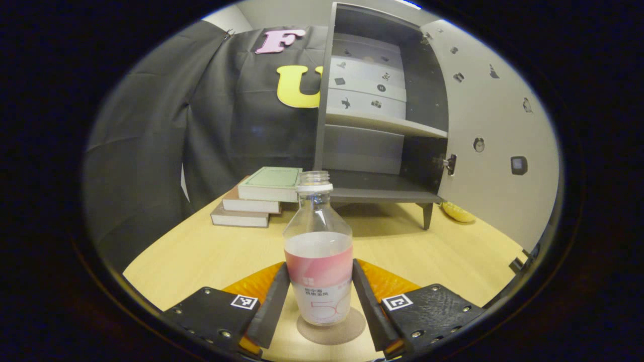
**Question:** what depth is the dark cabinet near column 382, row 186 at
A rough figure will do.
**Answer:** ~43 cm

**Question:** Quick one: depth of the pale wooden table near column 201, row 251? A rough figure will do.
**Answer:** ~28 cm

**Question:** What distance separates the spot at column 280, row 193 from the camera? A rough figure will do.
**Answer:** ~45 cm

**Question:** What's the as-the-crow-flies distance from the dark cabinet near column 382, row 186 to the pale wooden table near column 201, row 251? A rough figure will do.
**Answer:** ~52 cm

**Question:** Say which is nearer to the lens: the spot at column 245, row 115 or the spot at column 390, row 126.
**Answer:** the spot at column 390, row 126

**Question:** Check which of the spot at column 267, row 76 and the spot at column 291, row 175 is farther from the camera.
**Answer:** the spot at column 267, row 76

